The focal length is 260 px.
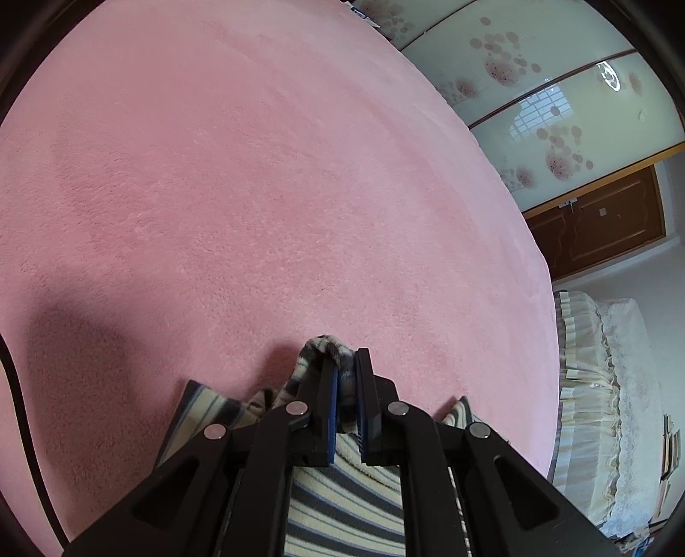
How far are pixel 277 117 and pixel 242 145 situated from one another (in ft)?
0.182

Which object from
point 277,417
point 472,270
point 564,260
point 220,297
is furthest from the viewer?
point 564,260

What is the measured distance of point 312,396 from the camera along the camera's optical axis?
8.7 centimetres

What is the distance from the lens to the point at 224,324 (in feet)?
0.400

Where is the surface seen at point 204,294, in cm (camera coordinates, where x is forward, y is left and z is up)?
(12.0, 6.9, -0.3)

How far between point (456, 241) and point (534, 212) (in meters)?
1.723

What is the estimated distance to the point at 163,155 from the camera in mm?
118

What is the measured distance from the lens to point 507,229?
0.614m

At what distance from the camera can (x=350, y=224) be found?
201 millimetres

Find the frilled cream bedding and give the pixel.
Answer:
[600,386]

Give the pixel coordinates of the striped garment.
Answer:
(343,505)

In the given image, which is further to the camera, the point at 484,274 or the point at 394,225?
the point at 484,274

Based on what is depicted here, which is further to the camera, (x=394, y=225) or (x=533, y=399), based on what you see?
(x=533, y=399)

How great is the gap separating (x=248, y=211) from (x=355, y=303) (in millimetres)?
92

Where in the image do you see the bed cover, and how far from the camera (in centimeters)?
[257, 193], 15.5 centimeters

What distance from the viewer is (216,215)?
0.134m

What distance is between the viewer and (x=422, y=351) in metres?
0.211

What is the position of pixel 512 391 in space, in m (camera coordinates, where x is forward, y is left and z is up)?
(0.328, -0.268, -0.163)

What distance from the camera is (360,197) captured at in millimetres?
219

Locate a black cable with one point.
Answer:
(17,386)

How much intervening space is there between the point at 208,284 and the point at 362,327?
4.05 inches

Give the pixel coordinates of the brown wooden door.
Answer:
(600, 222)

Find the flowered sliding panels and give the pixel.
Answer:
[534, 98]
